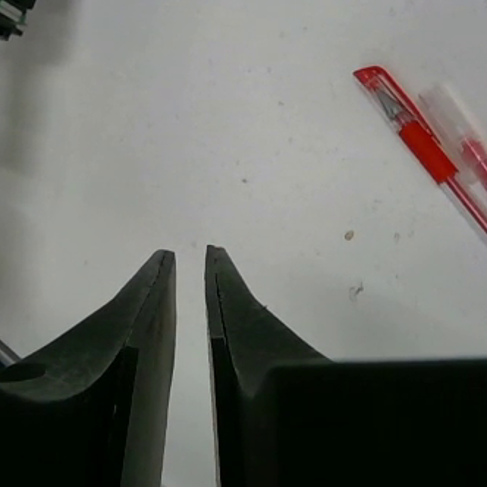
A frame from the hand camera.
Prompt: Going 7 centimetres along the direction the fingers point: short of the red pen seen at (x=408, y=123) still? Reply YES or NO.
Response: YES

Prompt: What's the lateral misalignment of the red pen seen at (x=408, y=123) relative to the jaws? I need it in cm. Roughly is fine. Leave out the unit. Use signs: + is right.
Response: 9

